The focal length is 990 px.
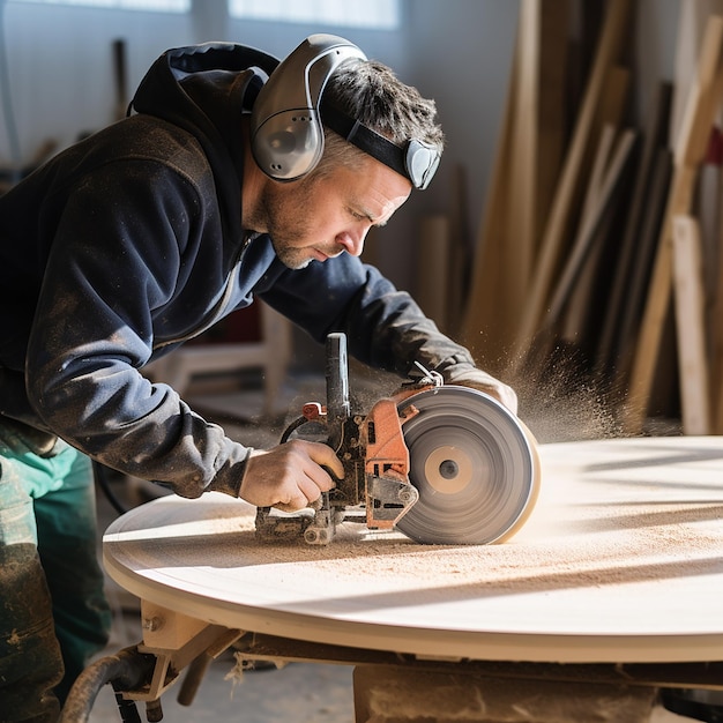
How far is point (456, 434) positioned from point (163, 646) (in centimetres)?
68

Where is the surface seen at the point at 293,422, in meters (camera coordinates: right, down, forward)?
(-0.14, 0.13, 2.05)

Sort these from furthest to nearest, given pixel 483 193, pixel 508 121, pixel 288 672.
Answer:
pixel 483 193, pixel 508 121, pixel 288 672

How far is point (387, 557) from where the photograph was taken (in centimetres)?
185

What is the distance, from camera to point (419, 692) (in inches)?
60.8

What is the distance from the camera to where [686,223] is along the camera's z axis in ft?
15.4

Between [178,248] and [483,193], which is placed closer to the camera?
[178,248]

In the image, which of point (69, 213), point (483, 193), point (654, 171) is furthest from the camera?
point (483, 193)

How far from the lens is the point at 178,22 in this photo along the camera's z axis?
26.9ft

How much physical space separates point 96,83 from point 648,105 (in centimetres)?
438

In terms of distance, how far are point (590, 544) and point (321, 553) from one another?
0.51 metres

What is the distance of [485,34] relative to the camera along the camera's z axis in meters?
7.80

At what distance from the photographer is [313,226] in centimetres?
207

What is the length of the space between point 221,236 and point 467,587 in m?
0.86

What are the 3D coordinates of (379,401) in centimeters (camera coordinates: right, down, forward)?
(3, 8, 191)

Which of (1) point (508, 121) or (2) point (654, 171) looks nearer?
(2) point (654, 171)

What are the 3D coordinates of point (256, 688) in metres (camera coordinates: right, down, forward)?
(-0.37, 1.17, 3.53)

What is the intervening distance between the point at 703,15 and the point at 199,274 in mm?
4055

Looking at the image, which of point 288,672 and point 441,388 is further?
point 288,672

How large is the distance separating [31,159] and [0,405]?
6.20m

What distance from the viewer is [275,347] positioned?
6824 mm

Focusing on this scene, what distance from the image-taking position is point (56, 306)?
67.9 inches

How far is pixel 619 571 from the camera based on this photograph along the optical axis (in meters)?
1.70
